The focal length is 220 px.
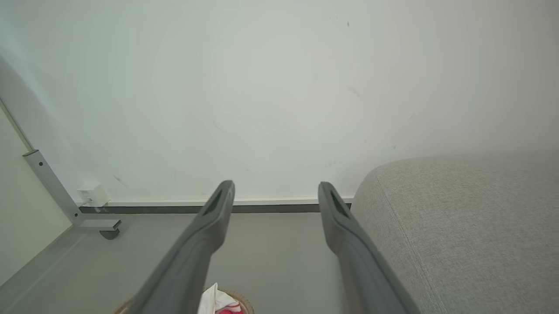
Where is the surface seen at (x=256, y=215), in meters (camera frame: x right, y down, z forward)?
(-0.087, 0.167, 0.850)

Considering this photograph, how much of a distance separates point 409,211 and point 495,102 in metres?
0.54

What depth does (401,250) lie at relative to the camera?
278 mm

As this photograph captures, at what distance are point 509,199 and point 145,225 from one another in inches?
42.27

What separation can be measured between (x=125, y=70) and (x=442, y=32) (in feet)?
2.89

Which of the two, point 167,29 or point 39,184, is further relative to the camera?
point 39,184

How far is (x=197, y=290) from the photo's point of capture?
0.07 metres

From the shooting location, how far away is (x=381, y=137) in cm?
64.3

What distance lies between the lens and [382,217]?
0.34 m

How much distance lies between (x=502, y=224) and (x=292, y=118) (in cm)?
52.3

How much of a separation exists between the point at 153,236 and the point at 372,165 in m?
0.85

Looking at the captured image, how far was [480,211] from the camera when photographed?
0.859ft

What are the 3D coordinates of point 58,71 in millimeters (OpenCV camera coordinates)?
(-723, -340, 658)

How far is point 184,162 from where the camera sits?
0.78 meters

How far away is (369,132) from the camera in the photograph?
64.1 cm

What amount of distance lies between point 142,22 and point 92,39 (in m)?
0.18

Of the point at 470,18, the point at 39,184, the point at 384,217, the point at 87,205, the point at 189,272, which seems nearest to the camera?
the point at 189,272

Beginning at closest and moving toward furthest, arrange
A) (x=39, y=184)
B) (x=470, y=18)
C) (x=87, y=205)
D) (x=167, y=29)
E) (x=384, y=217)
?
(x=384, y=217)
(x=470, y=18)
(x=167, y=29)
(x=39, y=184)
(x=87, y=205)

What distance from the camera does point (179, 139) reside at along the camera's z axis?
734 mm

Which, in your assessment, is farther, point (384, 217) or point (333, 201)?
point (384, 217)

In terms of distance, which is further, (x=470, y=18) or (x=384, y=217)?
(x=470, y=18)

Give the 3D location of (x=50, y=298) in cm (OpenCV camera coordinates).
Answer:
(-72.1, 39.8, 62.1)

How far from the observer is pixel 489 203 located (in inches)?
10.53
